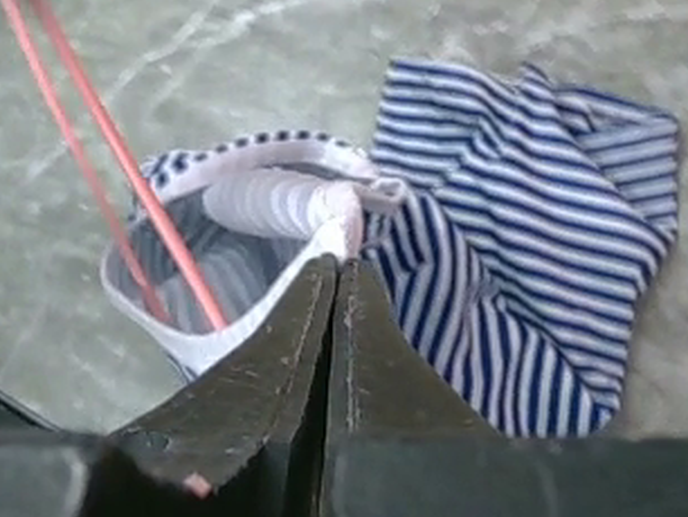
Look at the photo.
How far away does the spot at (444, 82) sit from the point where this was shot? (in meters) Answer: 0.463 m
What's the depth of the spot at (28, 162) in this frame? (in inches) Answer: 22.2 in
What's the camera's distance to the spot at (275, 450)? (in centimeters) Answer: 7.5 cm
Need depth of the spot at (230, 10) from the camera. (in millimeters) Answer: 545 mm
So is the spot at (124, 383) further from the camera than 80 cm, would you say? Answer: no
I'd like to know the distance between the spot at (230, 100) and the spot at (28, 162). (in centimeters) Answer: 14.1 cm
